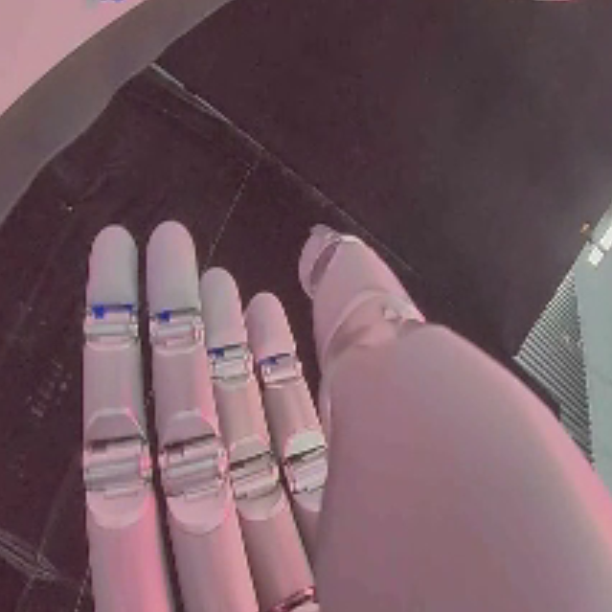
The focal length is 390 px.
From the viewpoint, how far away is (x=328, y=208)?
0.981 metres

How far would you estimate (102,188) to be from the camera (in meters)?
0.764

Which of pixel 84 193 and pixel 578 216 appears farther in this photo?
pixel 578 216

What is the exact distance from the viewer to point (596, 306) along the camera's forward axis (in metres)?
1.804

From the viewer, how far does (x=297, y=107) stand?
915 mm

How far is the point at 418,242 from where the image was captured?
39.40 inches

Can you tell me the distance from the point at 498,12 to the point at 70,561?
4.197ft

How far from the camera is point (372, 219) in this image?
989 millimetres

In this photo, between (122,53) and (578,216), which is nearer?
(122,53)

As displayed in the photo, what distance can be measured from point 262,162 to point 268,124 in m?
0.075

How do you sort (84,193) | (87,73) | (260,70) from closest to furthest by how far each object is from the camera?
(87,73)
(84,193)
(260,70)

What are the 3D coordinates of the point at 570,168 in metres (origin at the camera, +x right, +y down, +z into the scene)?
(0.714, -0.336, 0.891)

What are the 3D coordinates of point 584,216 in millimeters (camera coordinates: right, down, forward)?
(800, -238, 932)

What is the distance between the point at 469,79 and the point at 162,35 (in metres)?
0.777

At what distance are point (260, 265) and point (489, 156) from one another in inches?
24.42

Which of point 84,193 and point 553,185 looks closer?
point 84,193

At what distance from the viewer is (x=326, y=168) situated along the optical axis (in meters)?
0.956

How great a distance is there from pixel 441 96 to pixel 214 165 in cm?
55.6

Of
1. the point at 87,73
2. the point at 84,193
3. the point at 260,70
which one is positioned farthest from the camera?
the point at 260,70

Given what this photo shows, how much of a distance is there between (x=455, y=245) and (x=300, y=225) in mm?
421

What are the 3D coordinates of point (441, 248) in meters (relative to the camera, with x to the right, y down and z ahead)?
(0.360, -0.131, 1.001)

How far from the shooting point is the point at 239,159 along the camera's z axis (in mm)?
921

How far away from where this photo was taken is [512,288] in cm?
102.3
